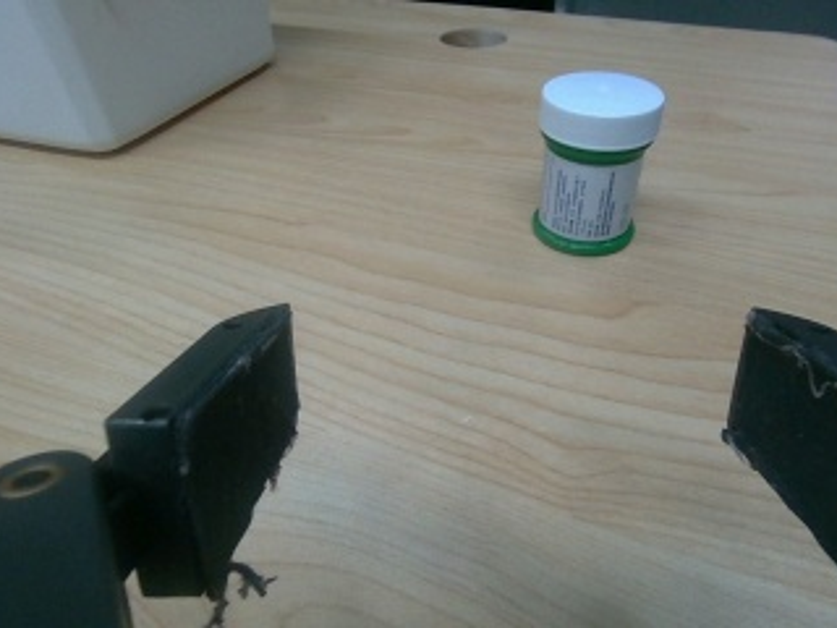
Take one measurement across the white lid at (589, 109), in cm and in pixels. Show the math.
Physical span ≈ 3.7 cm
Endpoints: (544, 106), (661, 116)
Apparent span = √((661 − 544)² + (116 − 106)²) = 117 px
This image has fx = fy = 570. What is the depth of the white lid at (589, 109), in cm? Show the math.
Distance from the camera = focal length × physical span ÷ apparent span = 570 × 3.7 ÷ 117 = 18.0 cm
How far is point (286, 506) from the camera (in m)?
0.137
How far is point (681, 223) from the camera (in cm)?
22.6
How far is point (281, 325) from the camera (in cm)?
9.0
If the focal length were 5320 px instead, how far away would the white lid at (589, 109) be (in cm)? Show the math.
Distance from the camera = focal length × physical span ÷ apparent span = 5320 × 3.7 ÷ 117 = 168.2 cm
